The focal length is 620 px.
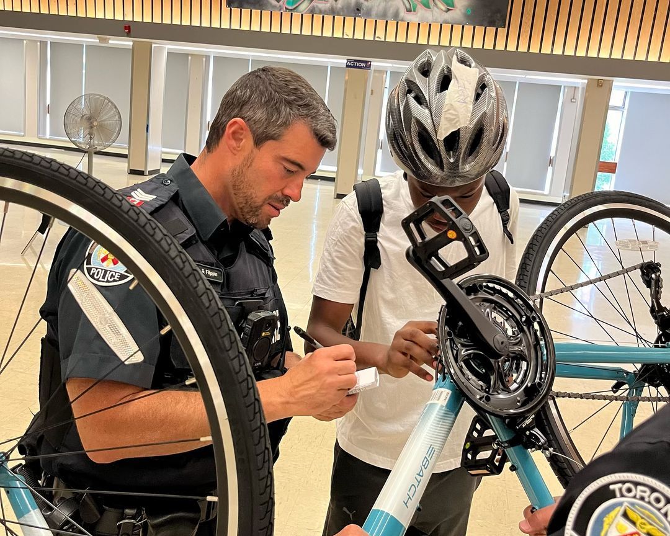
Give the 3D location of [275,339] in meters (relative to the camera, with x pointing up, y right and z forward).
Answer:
(-0.14, -0.11, 1.18)

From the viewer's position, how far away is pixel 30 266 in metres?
5.00

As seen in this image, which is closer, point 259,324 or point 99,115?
point 259,324

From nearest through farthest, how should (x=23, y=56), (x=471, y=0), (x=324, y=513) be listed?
(x=324, y=513)
(x=471, y=0)
(x=23, y=56)

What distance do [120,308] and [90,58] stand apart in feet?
54.1

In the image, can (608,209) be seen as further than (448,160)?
Yes

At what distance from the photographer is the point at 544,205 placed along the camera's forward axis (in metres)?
13.6

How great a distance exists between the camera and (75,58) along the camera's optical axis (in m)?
15.4

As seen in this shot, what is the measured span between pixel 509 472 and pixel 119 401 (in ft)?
7.82

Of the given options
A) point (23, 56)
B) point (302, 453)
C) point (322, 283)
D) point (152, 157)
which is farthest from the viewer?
point (23, 56)

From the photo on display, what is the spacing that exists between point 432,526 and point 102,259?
105 cm

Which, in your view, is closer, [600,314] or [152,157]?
[600,314]

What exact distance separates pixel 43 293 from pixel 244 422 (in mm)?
4146

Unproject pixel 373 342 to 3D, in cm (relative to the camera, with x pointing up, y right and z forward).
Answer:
(-17, 9, 145)

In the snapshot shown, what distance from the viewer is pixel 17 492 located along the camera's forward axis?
0.92m

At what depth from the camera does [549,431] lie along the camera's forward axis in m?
1.09

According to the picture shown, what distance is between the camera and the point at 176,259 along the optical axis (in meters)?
0.71

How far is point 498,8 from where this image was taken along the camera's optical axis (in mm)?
9688

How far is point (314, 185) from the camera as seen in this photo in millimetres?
13641

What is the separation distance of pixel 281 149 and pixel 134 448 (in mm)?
615

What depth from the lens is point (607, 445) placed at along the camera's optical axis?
2.99 metres

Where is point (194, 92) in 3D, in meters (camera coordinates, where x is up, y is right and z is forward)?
(4.15, -3.33, 14.63)

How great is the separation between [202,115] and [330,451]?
43.6 feet
